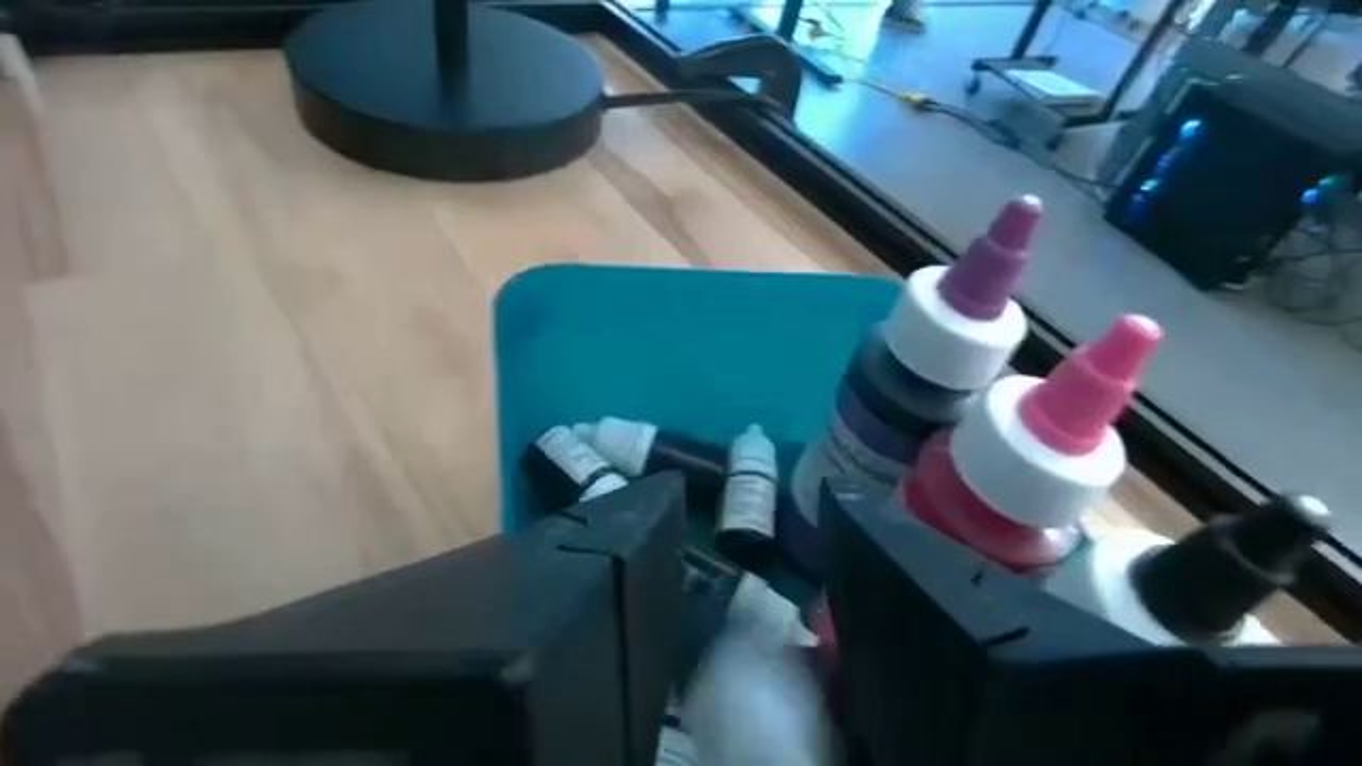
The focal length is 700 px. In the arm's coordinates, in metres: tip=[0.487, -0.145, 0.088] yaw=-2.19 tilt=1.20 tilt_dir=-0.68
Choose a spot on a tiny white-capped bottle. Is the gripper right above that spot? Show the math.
Tiny white-capped bottle: at (741, 654)
Where the gripper would land: (696, 697)
Error right in the image: about 0.011 m
Error up in the image: about 0.012 m
Image right, in the arm's axes = (cos(yaw), sin(yaw)) = (cos(-2.19), sin(-2.19)) = (-0.580, -0.814)
Image up, in the arm's axes = (-sin(yaw), cos(yaw)) = (0.814, -0.580)
Move = error right * image right + error up * image up = 0.011 * (-0.580, -0.814) + 0.012 * (0.814, -0.580) = (0.003, -0.016) m
Goal = tip + move = (0.487, -0.145) + (0.003, -0.016) = (0.490, -0.161) m
Length of the move = sqrt(0.003^2 + (-0.016)^2) = 0.016 m
Lined up (within 0.02 m)? 0.016 < 0.02, so yes
